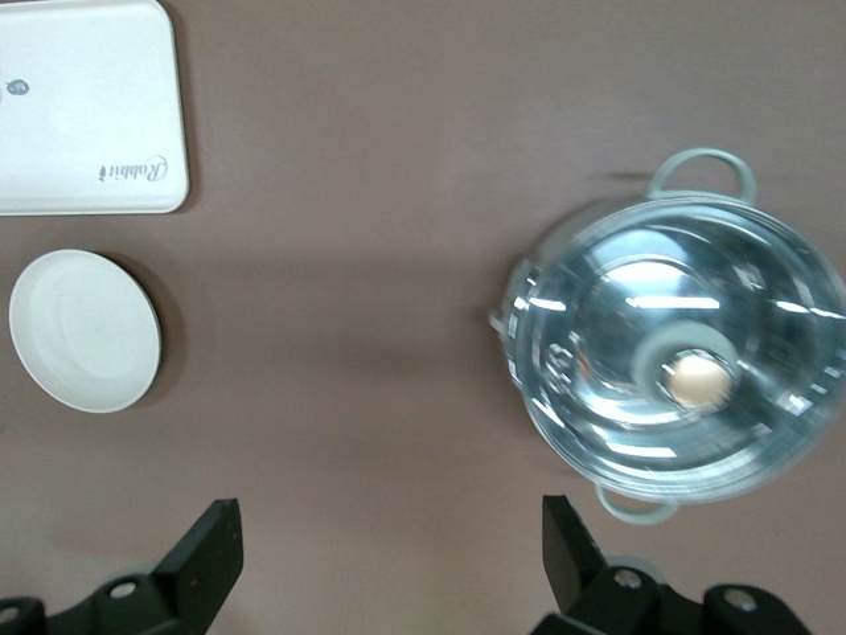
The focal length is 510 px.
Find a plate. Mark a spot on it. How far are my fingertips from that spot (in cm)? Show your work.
Where the fingertips would meet: at (392, 506), depth ≈ 16.4 cm
Plate: at (87, 331), depth ≈ 62.5 cm
Forward = object depth − fingertip depth = 62.5 − 16.4 = 46.1 cm
Right of the fingertips ≈ -40.6 cm
Down from the fingertips ≈ -4.5 cm
Straight-line distance = √(forward² + right² + down²) = √(46.1² + (-40.6)² + (-4.5)²) = 61.6 cm
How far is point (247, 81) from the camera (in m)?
0.528
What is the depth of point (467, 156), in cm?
50.7
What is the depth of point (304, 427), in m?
0.604
